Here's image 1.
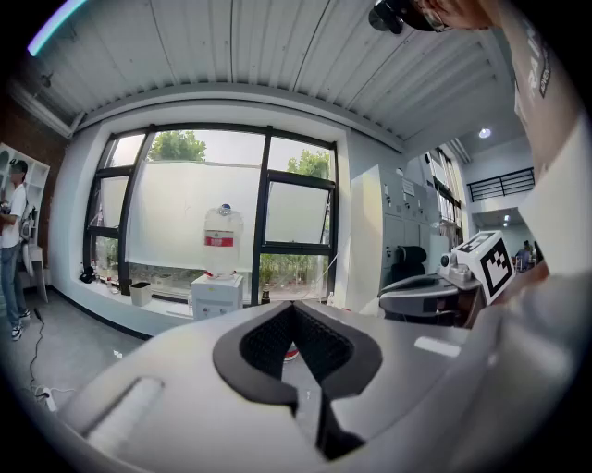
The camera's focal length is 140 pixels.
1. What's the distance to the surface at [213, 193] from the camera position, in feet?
4.6
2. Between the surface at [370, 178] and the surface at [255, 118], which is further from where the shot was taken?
surface at [255, 118]
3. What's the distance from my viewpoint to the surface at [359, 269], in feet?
4.1
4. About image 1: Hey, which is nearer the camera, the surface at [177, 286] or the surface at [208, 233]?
surface at [208, 233]
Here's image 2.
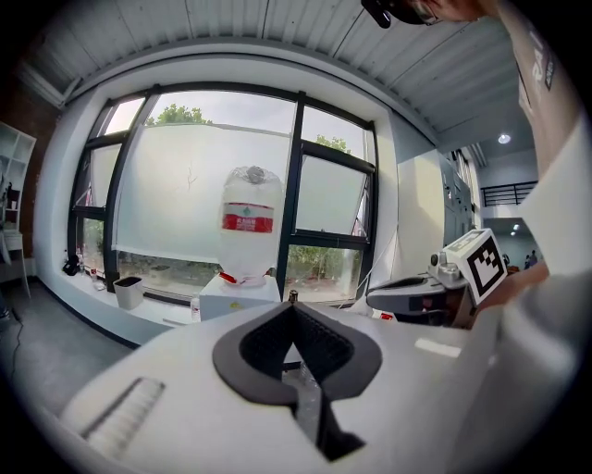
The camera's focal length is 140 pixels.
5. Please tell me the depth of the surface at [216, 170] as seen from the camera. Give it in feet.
3.4
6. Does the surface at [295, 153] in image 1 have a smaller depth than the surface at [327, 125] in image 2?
Nope.
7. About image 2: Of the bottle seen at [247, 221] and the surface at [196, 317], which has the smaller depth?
bottle seen at [247, 221]
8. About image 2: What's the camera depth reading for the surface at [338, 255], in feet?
4.6
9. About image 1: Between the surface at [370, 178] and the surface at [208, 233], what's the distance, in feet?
4.7
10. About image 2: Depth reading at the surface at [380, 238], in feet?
4.2
